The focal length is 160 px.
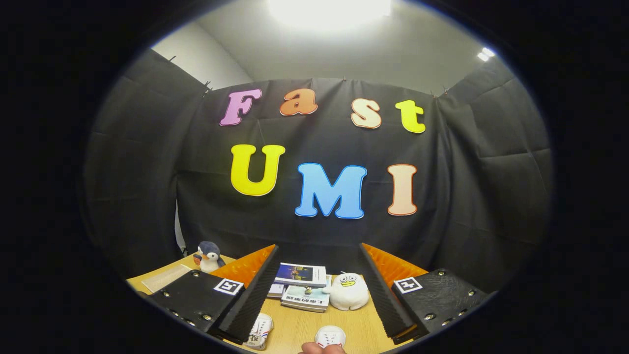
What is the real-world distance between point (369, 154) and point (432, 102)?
70.9 cm

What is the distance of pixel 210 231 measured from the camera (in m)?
0.814

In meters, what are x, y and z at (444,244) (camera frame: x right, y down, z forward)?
(0.706, 0.397, 0.651)

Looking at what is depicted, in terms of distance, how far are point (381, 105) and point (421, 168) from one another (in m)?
0.480

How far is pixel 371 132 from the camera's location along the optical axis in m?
0.801

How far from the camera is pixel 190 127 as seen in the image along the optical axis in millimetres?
900

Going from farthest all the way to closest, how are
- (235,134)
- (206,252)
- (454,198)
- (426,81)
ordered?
(426,81) → (235,134) → (454,198) → (206,252)

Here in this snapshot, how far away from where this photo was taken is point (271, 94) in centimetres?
87.6

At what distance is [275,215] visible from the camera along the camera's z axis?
79.9 centimetres

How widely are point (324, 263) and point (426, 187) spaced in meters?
0.722

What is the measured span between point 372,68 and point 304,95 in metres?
1.403

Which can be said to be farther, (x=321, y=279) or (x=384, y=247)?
(x=384, y=247)

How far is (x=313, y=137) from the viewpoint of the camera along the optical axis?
82.2cm

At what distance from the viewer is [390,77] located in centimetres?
149.0

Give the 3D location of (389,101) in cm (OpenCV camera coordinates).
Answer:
(42.7, -57.9, 81.1)

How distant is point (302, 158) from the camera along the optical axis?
81.6cm

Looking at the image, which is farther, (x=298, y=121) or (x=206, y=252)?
(x=298, y=121)

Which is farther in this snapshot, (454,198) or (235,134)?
(235,134)

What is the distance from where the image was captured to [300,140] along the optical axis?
0.826 meters

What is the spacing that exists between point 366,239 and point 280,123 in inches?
33.79

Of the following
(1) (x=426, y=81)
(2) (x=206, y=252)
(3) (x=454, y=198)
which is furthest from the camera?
(1) (x=426, y=81)

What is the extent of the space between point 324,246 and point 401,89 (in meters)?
1.216

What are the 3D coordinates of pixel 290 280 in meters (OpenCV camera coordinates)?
(-0.113, 0.427, 0.502)
